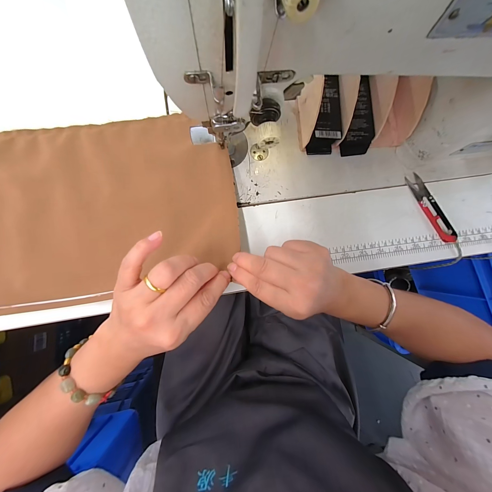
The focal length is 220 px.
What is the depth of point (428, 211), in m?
0.300
